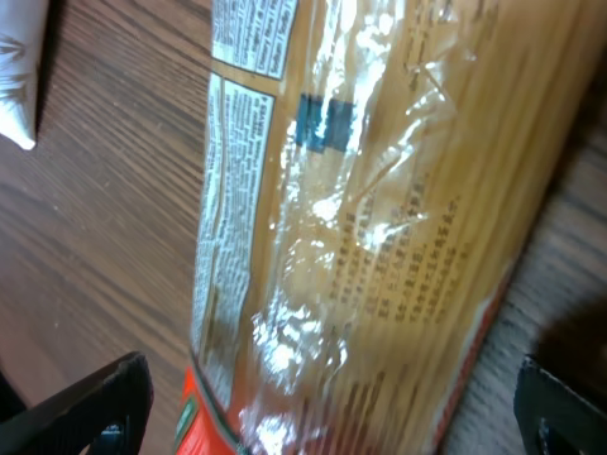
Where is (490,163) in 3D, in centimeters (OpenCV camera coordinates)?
(3.1, -1.1, 6.6)

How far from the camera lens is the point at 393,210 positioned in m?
0.069

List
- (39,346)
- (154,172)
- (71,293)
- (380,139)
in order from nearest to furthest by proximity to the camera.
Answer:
1. (380,139)
2. (154,172)
3. (71,293)
4. (39,346)

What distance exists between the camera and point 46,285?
0.838 feet

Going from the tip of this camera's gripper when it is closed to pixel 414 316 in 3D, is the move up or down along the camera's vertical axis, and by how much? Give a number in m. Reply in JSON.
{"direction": "up", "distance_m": 0.018}

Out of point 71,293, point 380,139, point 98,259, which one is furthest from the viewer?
point 71,293

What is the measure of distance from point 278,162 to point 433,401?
0.196 ft

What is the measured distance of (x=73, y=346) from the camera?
9.98 inches

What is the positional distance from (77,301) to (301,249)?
0.204m

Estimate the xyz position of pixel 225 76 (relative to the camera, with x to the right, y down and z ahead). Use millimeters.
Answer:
(-14, -28, 78)

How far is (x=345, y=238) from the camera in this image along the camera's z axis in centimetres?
7.3

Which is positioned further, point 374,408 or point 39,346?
point 39,346

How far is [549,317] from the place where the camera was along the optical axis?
88mm

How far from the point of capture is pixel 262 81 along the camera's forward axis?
7.1 centimetres

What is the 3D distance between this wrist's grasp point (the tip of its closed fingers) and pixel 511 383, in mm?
45

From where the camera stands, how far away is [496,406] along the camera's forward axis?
101 millimetres

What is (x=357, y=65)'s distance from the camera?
63mm

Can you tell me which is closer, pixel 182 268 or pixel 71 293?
pixel 182 268

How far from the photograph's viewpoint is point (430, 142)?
0.212ft

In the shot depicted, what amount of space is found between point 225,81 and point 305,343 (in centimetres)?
5.3

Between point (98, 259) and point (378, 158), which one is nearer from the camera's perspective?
point (378, 158)

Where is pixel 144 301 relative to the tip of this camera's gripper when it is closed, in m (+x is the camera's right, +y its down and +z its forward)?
(-0.078, -0.001, 0.097)

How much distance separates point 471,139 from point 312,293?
0.040 metres

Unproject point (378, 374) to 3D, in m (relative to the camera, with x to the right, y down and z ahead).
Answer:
(0.015, 0.030, 0.082)

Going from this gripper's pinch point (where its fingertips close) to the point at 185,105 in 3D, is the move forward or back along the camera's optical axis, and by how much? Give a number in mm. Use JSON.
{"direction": "forward", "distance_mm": 49}

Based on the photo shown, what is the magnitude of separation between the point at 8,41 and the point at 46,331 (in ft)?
0.602

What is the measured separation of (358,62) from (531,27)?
0.086 ft
